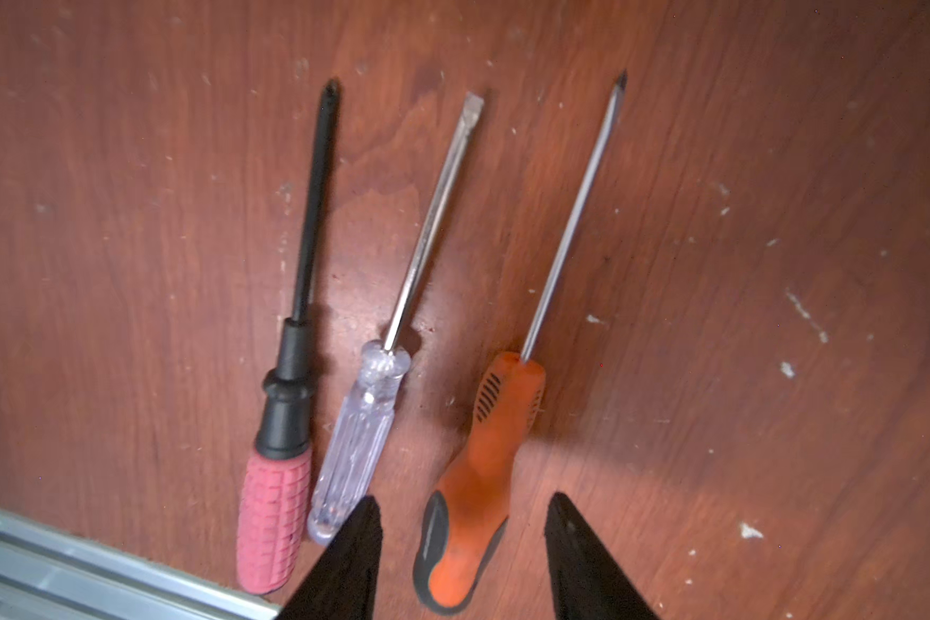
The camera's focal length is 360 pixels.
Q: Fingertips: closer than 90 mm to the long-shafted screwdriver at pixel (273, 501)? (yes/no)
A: yes
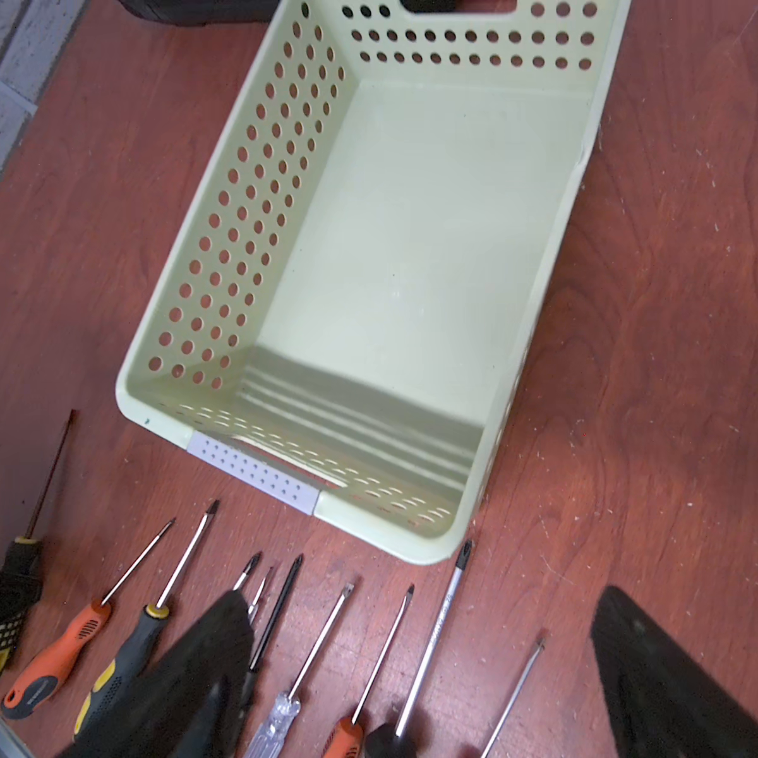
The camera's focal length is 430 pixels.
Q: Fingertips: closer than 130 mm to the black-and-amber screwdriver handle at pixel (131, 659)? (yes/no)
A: no
